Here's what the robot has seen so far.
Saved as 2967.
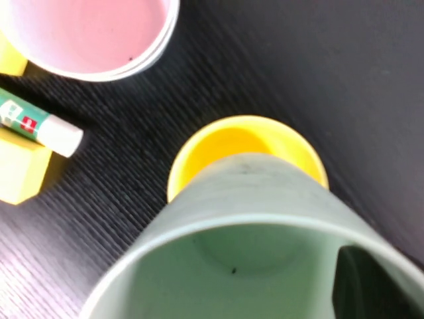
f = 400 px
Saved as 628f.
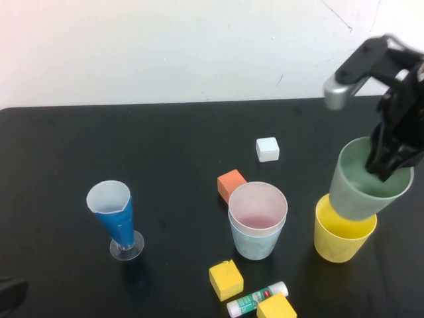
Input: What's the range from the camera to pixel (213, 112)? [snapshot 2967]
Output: 29.0cm.
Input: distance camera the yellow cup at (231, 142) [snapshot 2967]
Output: 26.7cm.
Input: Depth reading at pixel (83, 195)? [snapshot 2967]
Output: 29.5cm.
